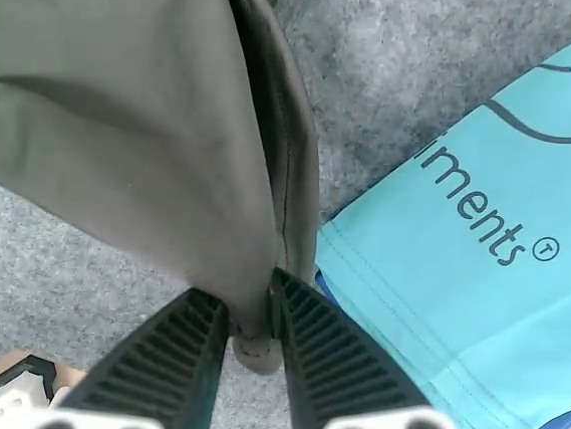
Input: Distance of the surface at (233, 381) from the lens? Report lengths in cm. Answer in a sentence.
Output: The surface at (233, 381) appears at a camera distance of 26.0 centimeters.
Input: What's the depth of the teal shirt at (460, 254) in this frame? Report lengths in cm. Answer in a sentence.
Output: The range from the camera to the teal shirt at (460, 254) is 20.1 centimeters.
Input: how far is it the teal shirt at (460, 254) to the surface at (306, 16)
Report lengths in cm. Answer in a sentence.
Output: distance from the teal shirt at (460, 254) to the surface at (306, 16) is roughly 12.8 centimeters
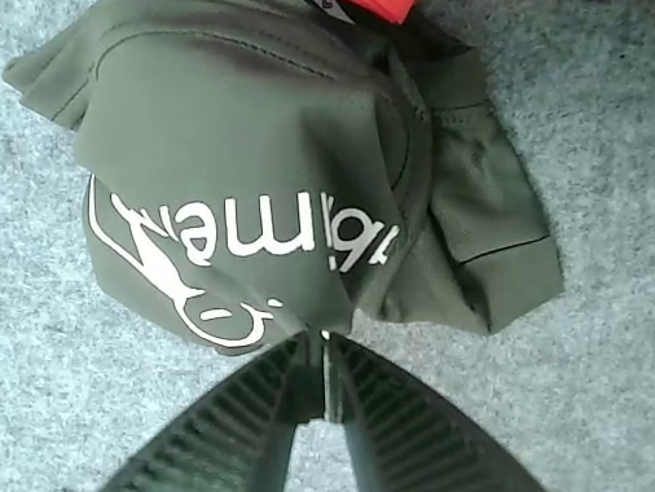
Input: Distance of the olive shirt at (254, 183) from the lens? Report lengths in cm. Answer in a sentence.
Output: The olive shirt at (254, 183) appears at a camera distance of 13.0 centimeters.
Input: What's the depth of the surface at (539, 389) in this frame? Report lengths in cm. Answer in a sentence.
Output: The range from the camera to the surface at (539, 389) is 22.5 centimeters.
Input: how far is it the olive shirt at (254, 183) to the surface at (64, 434)
Report lengths in cm. Answer in a sentence.
Output: distance from the olive shirt at (254, 183) to the surface at (64, 434) is roughly 19.7 centimeters
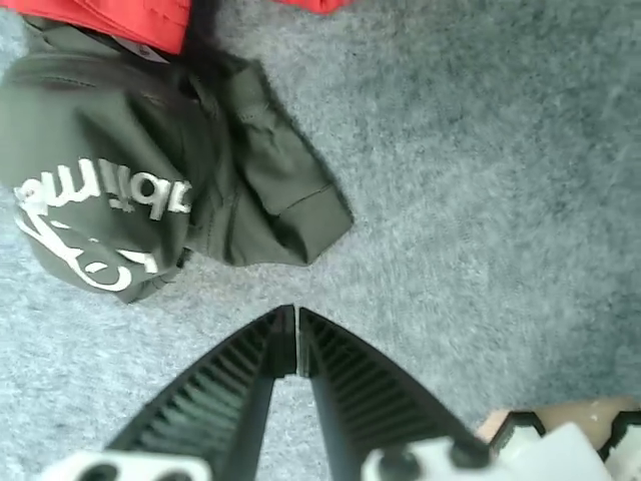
Input: Distance of the red shirt at (121, 20) from the lens? Report lengths in cm. Answer in a sentence.
Output: The red shirt at (121, 20) appears at a camera distance of 17.7 centimeters.
Input: What's the depth of the surface at (462, 200) in this frame? Report lengths in cm. Answer in a sentence.
Output: The range from the camera to the surface at (462, 200) is 22.3 centimeters.
Input: how far is it the red shirt at (121, 20) to the surface at (347, 400)
Report lengths in cm. Answer in a sentence.
Output: distance from the red shirt at (121, 20) to the surface at (347, 400) is roughly 16.7 centimeters
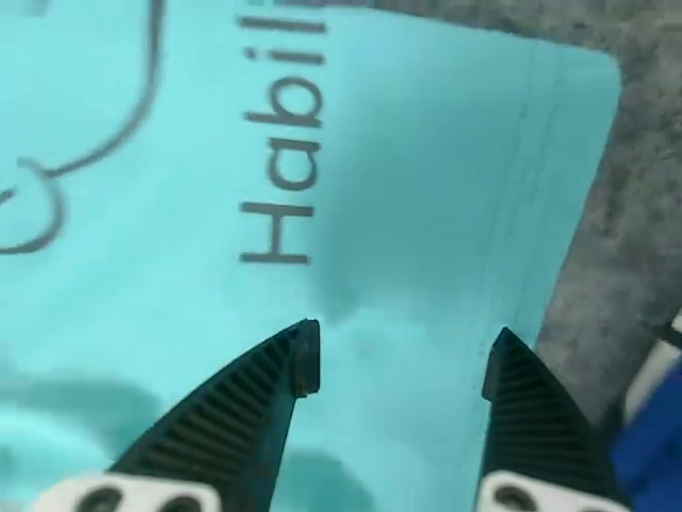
Input: Distance of the teal cloth at (405, 161) from the lens? Report lengths in cm. Answer in a sentence.
Output: The teal cloth at (405, 161) appears at a camera distance of 12.0 centimeters.
Input: What's the depth of the surface at (602, 361) in this frame? Report lengths in cm. Answer in a sentence.
Output: The range from the camera to the surface at (602, 361) is 14.3 centimeters.
Input: how far is it the surface at (602, 131) to the teal cloth at (405, 161)
Report lengths in cm. Answer in a sentence.
Output: distance from the surface at (602, 131) to the teal cloth at (405, 161) is roughly 4.9 centimeters
